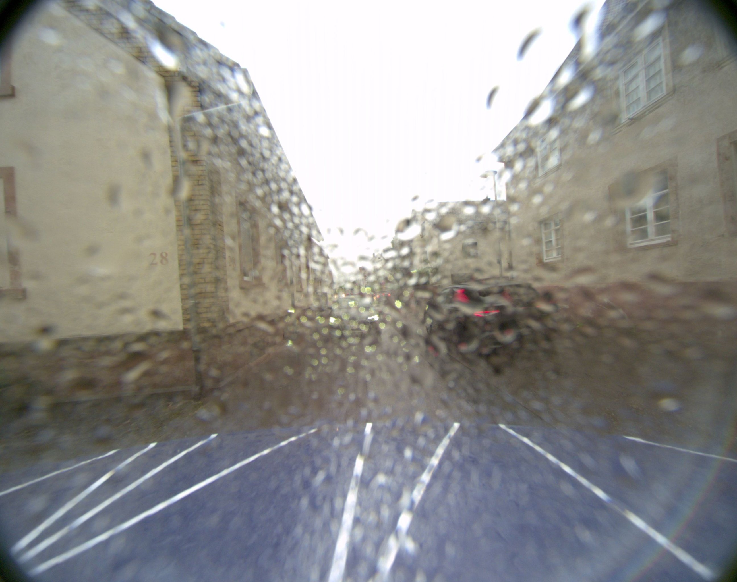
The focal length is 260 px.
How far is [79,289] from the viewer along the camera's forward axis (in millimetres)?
4034

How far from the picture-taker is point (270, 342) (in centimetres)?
707

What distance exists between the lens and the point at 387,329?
11125mm

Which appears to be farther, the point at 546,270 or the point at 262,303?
the point at 546,270

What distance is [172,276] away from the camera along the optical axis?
4073 mm

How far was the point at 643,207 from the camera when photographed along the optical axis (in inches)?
232

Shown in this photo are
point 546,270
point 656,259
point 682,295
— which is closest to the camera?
point 682,295

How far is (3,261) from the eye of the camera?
12.9 feet

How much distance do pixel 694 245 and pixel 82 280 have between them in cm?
1068

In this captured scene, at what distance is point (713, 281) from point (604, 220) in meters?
2.59

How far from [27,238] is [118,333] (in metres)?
1.98

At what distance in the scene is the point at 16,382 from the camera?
393 cm

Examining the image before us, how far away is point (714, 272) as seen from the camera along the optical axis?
182 inches

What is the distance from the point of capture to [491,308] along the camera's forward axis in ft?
15.4

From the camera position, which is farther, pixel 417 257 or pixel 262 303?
pixel 417 257

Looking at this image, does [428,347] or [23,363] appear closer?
[23,363]

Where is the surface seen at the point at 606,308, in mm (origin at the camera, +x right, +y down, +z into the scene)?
(6085, 373, 6662)

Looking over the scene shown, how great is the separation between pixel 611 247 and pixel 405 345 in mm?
5856

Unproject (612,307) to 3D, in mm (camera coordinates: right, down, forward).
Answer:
(6103, 340, 6507)

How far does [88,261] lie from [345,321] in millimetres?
5704

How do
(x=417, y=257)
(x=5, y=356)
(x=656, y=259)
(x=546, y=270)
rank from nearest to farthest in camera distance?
(x=5, y=356) < (x=656, y=259) < (x=546, y=270) < (x=417, y=257)

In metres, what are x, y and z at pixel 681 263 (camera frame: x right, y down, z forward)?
(6.12, -0.60, 5.08)

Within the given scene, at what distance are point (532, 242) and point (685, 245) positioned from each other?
180 inches
